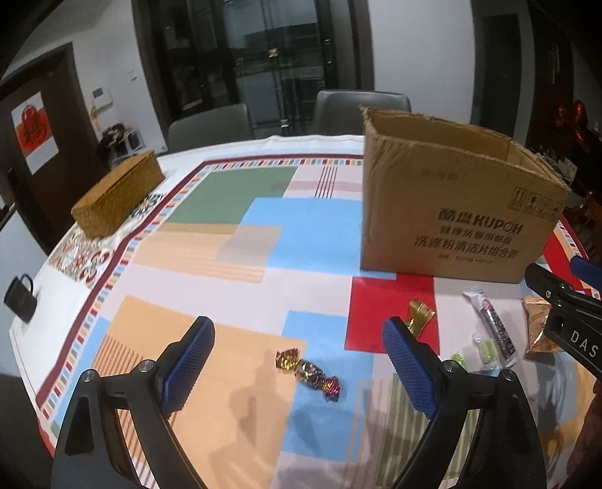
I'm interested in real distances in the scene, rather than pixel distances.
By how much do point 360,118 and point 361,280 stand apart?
735 mm

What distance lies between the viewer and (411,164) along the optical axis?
152mm

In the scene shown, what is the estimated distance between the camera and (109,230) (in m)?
0.392

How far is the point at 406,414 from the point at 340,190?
337 millimetres

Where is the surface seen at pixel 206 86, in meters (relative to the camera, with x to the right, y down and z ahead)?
(-0.660, -1.219, 1.242)

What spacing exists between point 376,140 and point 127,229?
0.501 meters

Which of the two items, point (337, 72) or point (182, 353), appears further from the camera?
point (337, 72)

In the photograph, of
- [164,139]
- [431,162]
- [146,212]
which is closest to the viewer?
[431,162]

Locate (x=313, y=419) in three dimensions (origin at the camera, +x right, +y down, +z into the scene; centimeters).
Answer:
(1.3, 13.6, 15.7)

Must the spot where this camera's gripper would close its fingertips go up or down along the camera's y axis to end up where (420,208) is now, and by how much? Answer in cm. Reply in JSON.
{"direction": "up", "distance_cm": 7.5}

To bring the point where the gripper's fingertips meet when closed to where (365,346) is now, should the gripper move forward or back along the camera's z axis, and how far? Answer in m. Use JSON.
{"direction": "forward", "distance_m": 0.067}

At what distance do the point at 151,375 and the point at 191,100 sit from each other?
226.1cm

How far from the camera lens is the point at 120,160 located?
1.463 meters

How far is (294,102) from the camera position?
1245 mm

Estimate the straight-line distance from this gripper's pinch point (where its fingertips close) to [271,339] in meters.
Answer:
0.099

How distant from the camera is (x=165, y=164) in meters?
0.658

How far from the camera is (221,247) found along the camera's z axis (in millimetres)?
313

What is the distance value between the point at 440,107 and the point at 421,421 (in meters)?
1.416

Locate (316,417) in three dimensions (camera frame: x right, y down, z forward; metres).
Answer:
(0.015, 0.134, 0.159)

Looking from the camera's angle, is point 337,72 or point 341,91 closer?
point 341,91

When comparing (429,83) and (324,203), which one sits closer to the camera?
(324,203)

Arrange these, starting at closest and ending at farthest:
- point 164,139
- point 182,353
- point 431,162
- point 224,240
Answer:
1. point 182,353
2. point 431,162
3. point 224,240
4. point 164,139

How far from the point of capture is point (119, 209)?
0.412 metres

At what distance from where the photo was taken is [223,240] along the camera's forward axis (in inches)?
12.75

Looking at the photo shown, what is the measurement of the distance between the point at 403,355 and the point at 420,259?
6.39 inches

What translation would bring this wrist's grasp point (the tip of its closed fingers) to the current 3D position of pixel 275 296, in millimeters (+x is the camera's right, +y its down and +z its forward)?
(-25, 9, 117)

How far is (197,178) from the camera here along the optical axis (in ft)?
1.646
